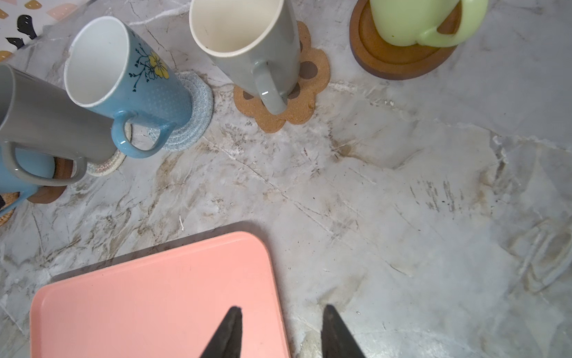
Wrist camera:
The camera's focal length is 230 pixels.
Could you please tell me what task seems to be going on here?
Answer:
Arranging mugs on coasters
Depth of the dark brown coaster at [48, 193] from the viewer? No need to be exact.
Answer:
roughly 36 cm
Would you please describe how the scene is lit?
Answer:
The scene is brightly and fairly evenly lit, with soft shadows.
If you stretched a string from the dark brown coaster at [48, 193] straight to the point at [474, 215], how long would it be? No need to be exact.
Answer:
roughly 56 cm
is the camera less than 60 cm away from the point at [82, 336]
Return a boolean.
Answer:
true
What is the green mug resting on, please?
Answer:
The green mug is resting on a round brown coaster.
